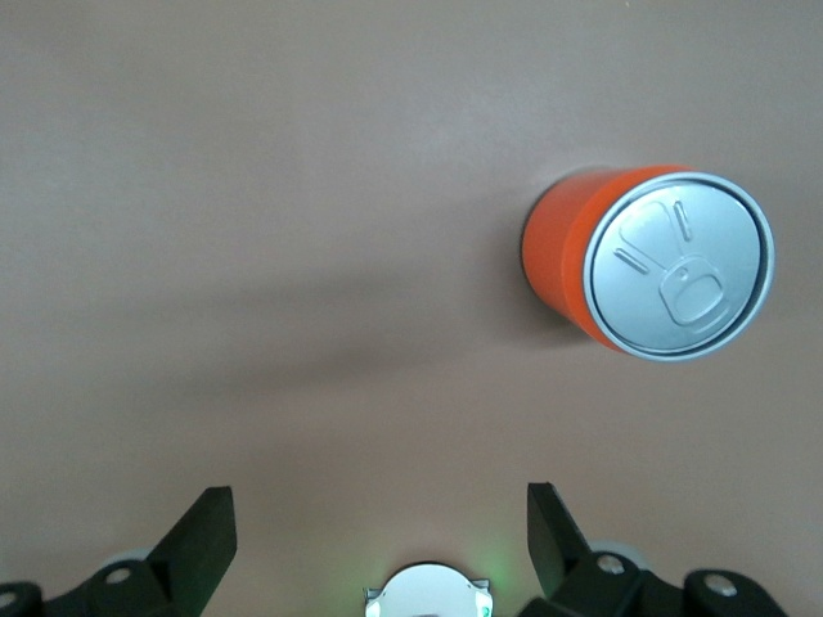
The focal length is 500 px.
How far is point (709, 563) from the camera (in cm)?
73.0
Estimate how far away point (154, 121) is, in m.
0.58
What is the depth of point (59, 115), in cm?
57.9
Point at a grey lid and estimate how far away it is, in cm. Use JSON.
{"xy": [678, 270], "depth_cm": 42.6}
